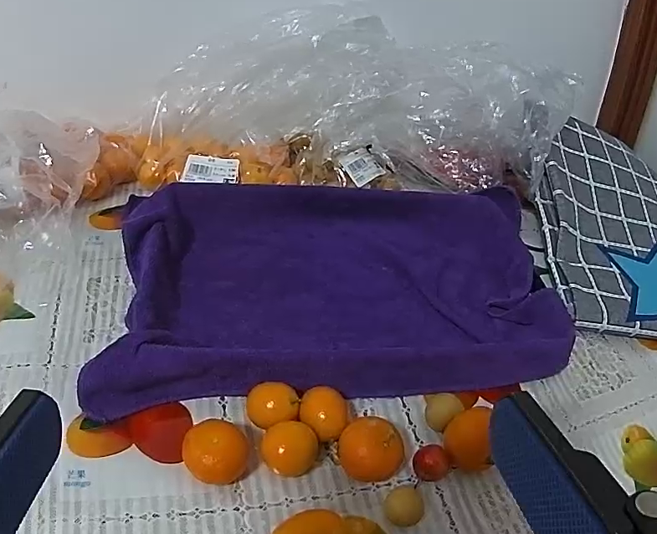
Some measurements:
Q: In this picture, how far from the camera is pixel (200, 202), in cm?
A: 46.8 cm.
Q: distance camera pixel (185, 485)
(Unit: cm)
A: 28.2 cm.
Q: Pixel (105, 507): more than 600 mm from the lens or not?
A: No.
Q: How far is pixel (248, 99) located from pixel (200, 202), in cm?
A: 15.0 cm.
